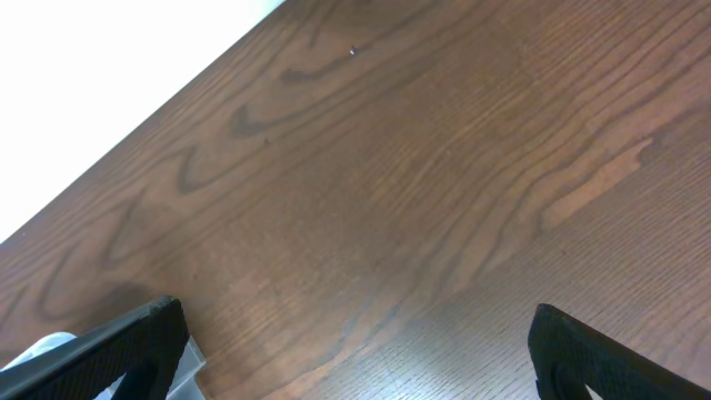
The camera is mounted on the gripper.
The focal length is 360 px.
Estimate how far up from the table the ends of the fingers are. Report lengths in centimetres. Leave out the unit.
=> 26.8
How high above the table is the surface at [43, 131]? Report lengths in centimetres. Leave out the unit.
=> 3.2
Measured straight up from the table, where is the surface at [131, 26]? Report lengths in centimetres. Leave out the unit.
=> 5.8
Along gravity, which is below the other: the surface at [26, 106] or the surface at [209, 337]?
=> surface at [209, 337]
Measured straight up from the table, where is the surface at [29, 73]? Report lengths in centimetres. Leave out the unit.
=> 7.4
